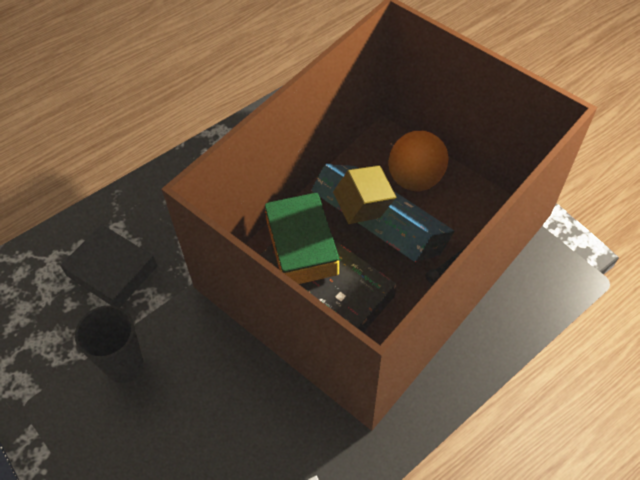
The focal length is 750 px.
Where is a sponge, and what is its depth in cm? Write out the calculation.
Position in the image: (302, 238)
Edge pixels: (292, 198), (313, 280)
Size in the image = sqrt((313 - 292)^2 + (280 - 198)^2) = 85 px
Physical size ≈ 11.2 cm
Depth = focal length * physical size / size in the image = 750 * 11.2 / 85 = 98.8 cm
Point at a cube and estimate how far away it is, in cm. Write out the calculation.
Position in the image: (364, 194)
Edge pixels: (340, 205), (387, 182)
Size in the image = sqrt((387 - 340)^2 + (205 - 182)^2) = 52 px
Physical size ≈ 6.3 cm
Depth = focal length * physical size / size in the image = 750 * 6.3 / 52 = 90.9 cm
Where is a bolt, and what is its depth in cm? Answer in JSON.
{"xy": [440, 270], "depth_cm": 98.4}
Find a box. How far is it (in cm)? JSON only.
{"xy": [395, 221], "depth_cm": 94.0}
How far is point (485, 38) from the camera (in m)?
2.105
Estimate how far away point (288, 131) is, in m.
0.947
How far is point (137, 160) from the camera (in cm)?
189.5
